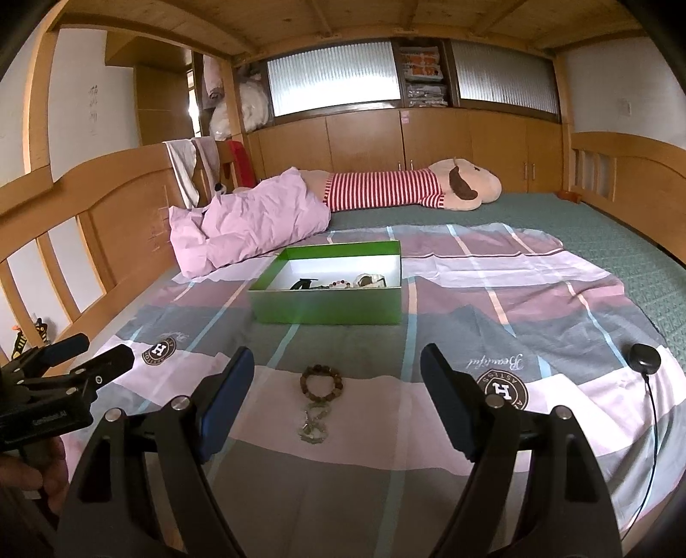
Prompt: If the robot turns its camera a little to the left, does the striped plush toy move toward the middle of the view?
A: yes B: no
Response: B

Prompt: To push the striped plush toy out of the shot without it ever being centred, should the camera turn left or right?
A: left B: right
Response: A

